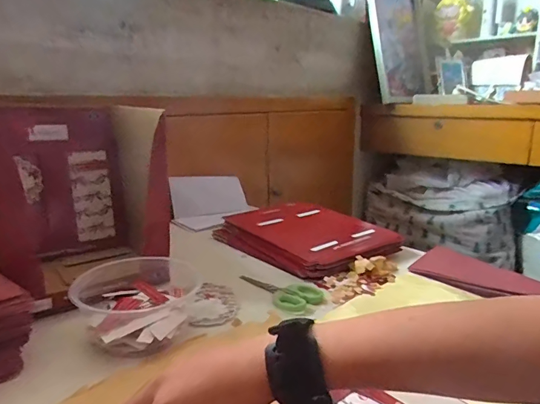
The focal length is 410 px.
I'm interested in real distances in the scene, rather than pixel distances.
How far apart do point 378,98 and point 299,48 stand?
1.216ft

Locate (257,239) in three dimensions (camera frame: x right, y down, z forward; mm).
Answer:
(-21, 63, 696)

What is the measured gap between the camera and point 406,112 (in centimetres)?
140.7

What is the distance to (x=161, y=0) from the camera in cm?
83.0

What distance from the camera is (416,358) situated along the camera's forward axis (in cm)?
23.8

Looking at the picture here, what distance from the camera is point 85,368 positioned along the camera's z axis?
392 millimetres

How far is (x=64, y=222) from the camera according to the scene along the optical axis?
67.1 centimetres

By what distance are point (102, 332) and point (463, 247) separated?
122.5cm

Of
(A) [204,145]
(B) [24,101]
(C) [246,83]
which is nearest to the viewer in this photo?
(B) [24,101]

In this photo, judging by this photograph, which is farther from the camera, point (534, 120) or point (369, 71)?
point (369, 71)

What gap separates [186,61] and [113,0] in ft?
0.641

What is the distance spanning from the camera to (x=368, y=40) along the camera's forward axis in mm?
1382

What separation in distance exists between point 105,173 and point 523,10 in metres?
1.555

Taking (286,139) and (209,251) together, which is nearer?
(209,251)

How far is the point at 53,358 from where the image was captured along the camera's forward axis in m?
0.405

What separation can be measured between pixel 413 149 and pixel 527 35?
54.9 centimetres

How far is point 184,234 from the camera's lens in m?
0.800

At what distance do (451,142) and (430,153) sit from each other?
4.05 inches

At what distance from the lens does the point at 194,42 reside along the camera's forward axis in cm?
91.6

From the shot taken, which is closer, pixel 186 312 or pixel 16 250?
pixel 186 312

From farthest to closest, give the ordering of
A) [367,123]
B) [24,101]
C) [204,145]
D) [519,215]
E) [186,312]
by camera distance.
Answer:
[367,123] → [519,215] → [204,145] → [24,101] → [186,312]

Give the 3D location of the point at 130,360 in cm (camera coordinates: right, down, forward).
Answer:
(-13.6, 15.5, 39.9)

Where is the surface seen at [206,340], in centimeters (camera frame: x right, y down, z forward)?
(-6.9, 15.1, 44.6)
